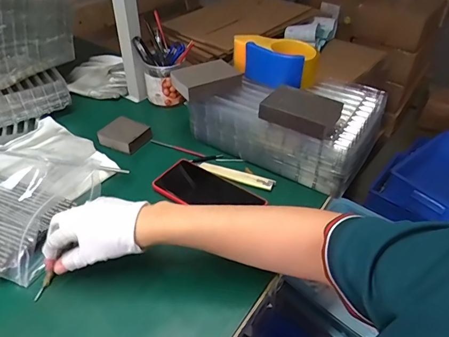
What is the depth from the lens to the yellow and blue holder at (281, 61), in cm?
64.4
